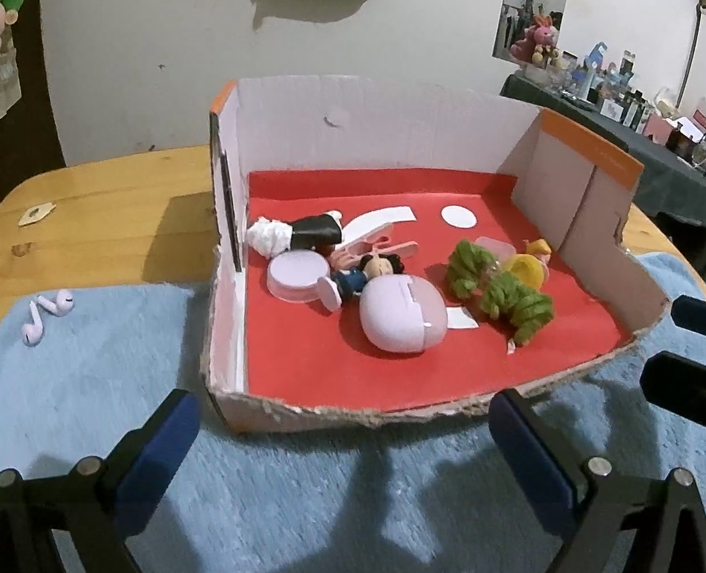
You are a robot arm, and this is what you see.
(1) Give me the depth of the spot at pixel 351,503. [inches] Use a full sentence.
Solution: Along the camera's viewing axis, the spot at pixel 351,503 is 5.2 in out.
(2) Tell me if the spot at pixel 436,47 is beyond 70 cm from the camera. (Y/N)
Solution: Y
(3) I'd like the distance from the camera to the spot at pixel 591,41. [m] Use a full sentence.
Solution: The distance between the lens and the spot at pixel 591,41 is 0.967 m.
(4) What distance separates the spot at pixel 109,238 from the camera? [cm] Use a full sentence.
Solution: Measured from the camera, the spot at pixel 109,238 is 25.3 cm away.
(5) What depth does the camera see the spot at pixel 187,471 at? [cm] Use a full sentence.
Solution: From the viewpoint of this photo, the spot at pixel 187,471 is 13.1 cm away.
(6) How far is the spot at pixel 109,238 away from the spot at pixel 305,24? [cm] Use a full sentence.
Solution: The distance of the spot at pixel 109,238 from the spot at pixel 305,24 is about 109.5 cm.
